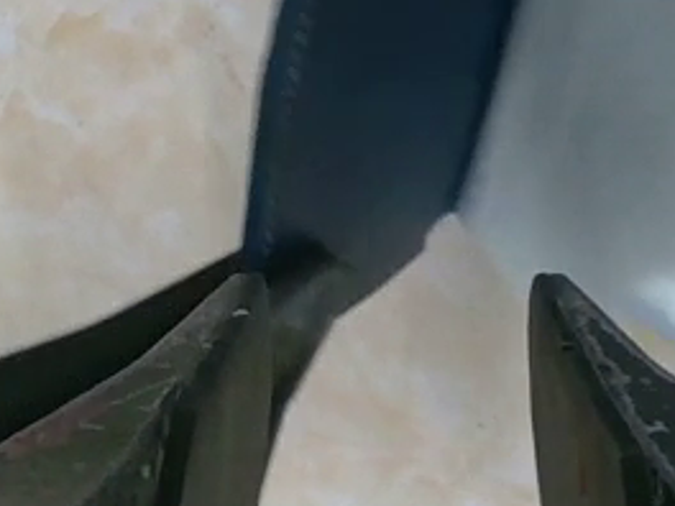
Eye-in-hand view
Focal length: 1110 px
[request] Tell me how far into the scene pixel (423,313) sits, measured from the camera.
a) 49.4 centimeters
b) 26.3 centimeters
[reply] b)
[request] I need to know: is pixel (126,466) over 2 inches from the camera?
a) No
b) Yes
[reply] b)
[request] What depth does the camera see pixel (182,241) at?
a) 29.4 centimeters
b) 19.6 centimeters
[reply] a)
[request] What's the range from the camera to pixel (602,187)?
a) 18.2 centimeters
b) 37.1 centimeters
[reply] a)
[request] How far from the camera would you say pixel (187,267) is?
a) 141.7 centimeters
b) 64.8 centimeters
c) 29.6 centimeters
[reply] c)
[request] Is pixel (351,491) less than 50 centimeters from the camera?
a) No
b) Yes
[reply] b)
